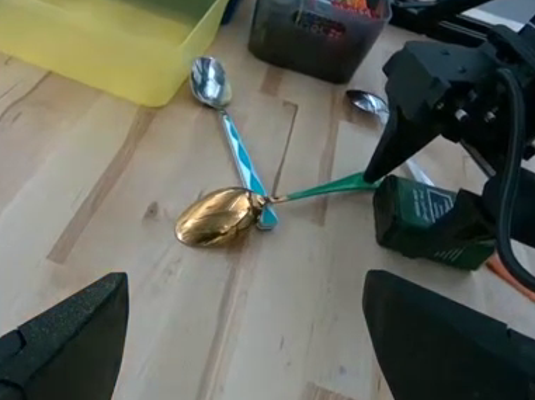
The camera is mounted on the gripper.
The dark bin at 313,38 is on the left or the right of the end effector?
right
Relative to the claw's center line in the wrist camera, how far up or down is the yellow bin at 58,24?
up by 7.2 centimetres
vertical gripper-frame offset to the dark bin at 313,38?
up by 6.3 centimetres
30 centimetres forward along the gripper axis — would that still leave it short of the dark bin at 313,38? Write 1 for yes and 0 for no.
1
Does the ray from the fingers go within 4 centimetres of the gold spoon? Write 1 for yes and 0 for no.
0
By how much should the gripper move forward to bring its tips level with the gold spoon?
20.3 centimetres
